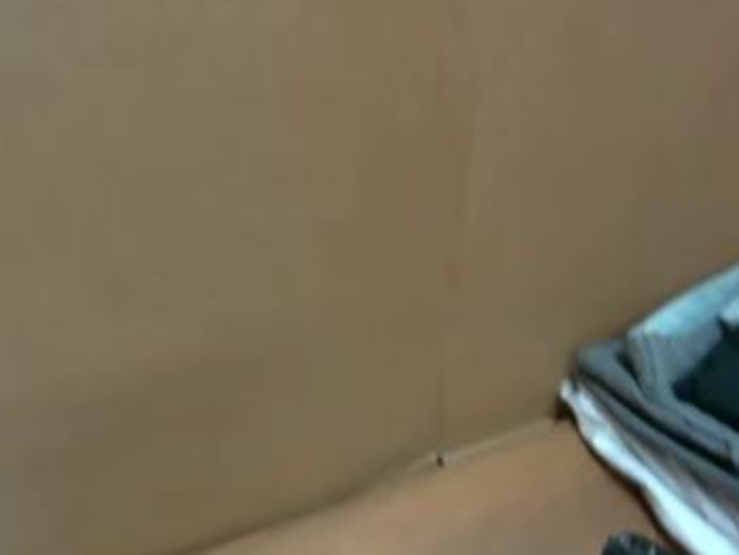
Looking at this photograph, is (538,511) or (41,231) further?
(538,511)

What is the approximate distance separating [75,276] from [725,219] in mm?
592

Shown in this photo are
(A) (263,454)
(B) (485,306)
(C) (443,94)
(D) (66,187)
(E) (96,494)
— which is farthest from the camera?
(B) (485,306)

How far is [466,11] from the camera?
0.446m

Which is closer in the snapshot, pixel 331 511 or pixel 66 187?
pixel 66 187

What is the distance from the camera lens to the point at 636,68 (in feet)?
1.778

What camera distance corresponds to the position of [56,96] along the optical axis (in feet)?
1.128

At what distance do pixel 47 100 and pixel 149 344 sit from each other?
7.07 inches

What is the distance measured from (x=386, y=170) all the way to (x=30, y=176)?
230mm

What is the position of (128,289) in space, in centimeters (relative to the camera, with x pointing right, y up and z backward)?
(-15.5, -0.7, -42.6)

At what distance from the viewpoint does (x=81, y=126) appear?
35.8 cm

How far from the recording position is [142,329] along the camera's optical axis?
1.468 ft

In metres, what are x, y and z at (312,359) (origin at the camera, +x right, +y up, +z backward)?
(-0.047, -0.065, -0.541)

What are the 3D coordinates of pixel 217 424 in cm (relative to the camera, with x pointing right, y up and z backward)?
(-12.1, -11.6, -52.8)

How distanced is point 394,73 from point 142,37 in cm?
16.1

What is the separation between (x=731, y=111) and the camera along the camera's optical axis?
615 mm

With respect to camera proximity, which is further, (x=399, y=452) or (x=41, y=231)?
(x=399, y=452)

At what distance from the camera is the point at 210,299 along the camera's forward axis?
463 mm

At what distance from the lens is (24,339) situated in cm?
40.7

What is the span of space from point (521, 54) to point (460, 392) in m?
0.314

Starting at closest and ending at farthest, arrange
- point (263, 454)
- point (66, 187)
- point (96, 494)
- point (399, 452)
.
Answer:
point (66, 187) → point (96, 494) → point (263, 454) → point (399, 452)

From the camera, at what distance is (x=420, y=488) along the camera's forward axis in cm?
65.5

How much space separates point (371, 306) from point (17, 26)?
317mm
